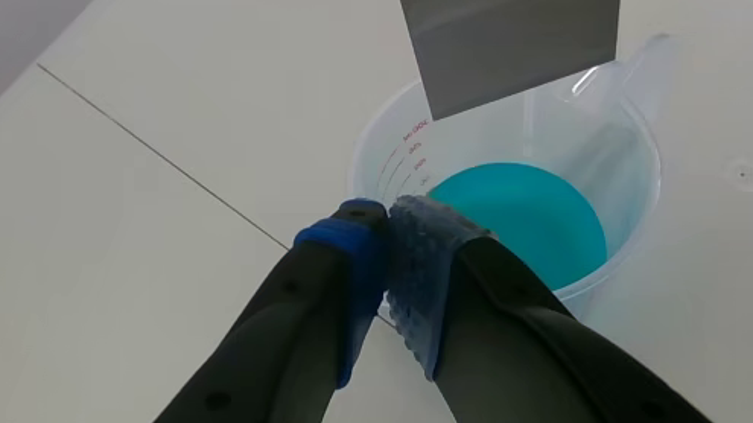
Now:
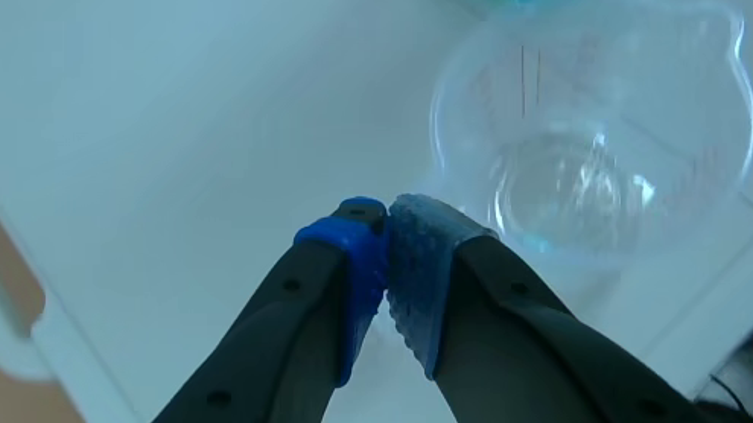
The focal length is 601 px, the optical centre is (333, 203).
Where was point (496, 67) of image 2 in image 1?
out of view
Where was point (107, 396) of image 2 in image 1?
out of view
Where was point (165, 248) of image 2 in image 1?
out of view
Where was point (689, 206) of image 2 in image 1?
out of view
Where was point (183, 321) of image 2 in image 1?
out of view
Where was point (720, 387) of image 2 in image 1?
out of view
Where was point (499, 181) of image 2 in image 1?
out of view
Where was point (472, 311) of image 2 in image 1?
on the gripper
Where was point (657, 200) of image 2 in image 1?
out of view
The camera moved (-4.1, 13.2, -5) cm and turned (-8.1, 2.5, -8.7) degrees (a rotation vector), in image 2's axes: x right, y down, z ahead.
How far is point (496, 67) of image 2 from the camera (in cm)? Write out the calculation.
Same point in image 1: out of view, so can't triangulate
Depth by eye ≈ 29.1 cm
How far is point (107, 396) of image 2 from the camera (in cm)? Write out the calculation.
Same point in image 1: out of view, so can't triangulate
Depth by eye ≈ 26.4 cm
